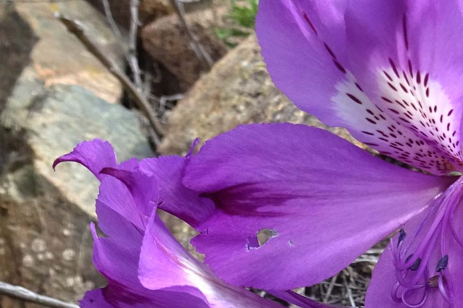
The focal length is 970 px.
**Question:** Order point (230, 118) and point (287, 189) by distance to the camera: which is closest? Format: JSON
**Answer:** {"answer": "point (287, 189)"}

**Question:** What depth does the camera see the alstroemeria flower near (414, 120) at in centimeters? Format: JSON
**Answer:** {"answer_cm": 15.2}

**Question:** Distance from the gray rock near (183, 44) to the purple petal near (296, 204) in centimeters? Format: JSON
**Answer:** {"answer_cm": 28.8}

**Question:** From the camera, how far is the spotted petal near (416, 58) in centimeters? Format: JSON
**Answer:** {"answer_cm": 14.7}

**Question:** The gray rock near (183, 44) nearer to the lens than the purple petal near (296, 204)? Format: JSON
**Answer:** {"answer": false}

